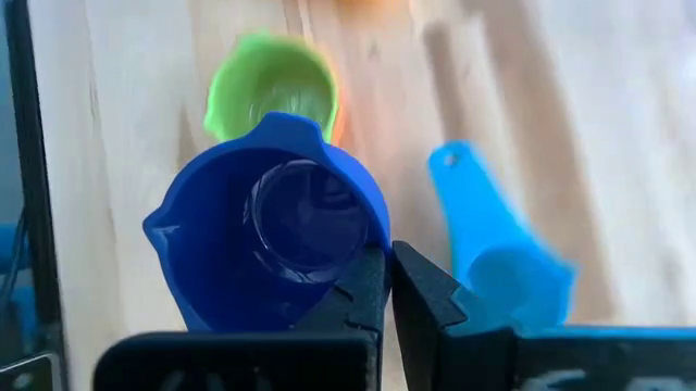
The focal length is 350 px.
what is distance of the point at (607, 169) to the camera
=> 24.3 centimeters
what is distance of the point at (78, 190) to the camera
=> 28.0 centimeters
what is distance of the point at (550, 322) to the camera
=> 20.9 centimeters
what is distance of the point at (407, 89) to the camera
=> 26.1 centimeters
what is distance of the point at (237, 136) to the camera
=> 23.6 centimeters
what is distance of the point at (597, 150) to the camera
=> 24.4 centimeters
